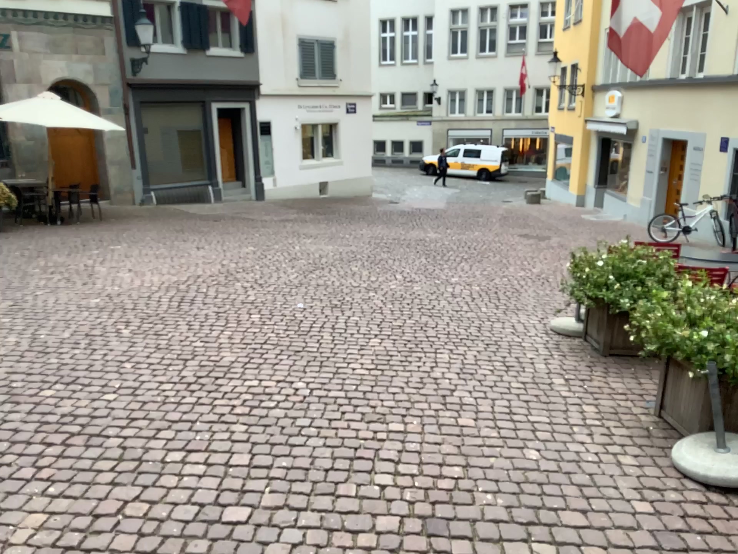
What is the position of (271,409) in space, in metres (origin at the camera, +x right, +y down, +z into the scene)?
(-0.53, 0.76, 3.46)

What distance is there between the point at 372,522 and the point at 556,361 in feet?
8.36

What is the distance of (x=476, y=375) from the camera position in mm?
4152

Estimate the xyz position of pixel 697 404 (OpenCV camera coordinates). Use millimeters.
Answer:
(1802, 681, 3238)

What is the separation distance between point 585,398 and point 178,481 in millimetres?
2503

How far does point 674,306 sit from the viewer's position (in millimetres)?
3268

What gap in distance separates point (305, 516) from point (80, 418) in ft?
4.98

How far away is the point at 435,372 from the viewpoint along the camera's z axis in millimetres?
4184

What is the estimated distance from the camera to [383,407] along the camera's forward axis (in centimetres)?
357

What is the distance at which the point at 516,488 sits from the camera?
8.99ft

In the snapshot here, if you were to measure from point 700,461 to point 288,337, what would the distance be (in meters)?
2.97

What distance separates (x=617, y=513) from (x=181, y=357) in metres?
2.92

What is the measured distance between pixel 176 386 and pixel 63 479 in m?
1.09

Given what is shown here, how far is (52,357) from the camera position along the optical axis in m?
4.10

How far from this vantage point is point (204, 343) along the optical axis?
4570 millimetres

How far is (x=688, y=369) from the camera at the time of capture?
321 centimetres

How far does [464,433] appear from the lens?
10.7 feet

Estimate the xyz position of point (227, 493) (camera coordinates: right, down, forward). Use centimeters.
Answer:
(-58, 93, 260)
